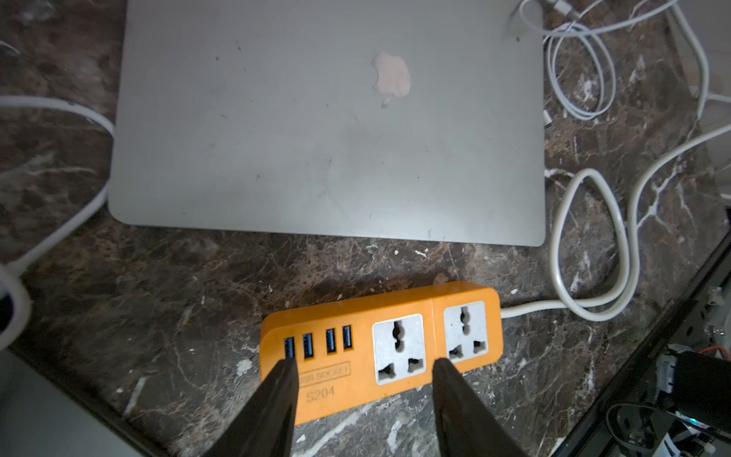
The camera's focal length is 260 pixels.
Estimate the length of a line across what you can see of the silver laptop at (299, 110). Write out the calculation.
Real size ≈ 30.2 cm
Endpoints: (119, 102), (542, 123)
Size in pixels = √((542 − 119)² + (123 − 102)²) = 424 px
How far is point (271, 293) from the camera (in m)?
0.160
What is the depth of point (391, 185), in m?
0.176
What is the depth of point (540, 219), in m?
0.223
